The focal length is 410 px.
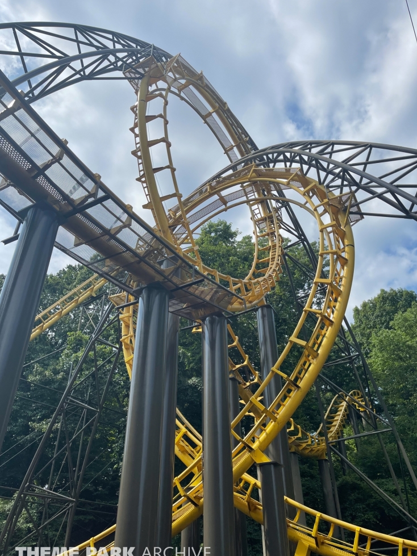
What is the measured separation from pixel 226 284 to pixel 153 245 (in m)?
13.9

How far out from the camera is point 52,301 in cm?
2499

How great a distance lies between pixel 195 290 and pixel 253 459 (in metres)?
3.46

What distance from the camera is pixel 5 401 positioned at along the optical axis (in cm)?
381

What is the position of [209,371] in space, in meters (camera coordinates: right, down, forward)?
(0.03, 1.75, 7.67)

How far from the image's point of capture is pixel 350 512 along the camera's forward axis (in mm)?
14227

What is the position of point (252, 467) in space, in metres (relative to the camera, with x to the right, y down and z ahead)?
(1.79, 7.71, 16.58)

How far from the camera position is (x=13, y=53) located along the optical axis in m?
5.32

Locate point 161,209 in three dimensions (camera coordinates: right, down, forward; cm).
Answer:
(-90, -132, 789)

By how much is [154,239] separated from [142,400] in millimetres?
2462

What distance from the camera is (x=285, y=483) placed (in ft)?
31.0

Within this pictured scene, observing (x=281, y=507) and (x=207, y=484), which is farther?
(x=281, y=507)

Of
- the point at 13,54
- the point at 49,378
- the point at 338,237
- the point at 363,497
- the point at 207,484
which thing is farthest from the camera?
the point at 49,378

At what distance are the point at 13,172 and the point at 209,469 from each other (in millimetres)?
5339

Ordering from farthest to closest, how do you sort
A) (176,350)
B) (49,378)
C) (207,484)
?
(49,378)
(176,350)
(207,484)

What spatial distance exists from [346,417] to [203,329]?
12.9 meters

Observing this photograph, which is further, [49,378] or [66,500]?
[49,378]

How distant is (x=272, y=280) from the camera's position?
11013mm

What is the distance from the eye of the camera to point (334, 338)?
8690mm

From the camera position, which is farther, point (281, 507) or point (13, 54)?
point (281, 507)

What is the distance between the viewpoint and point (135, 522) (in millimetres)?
4780

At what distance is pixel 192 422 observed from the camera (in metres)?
17.2

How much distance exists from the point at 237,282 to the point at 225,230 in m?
14.4
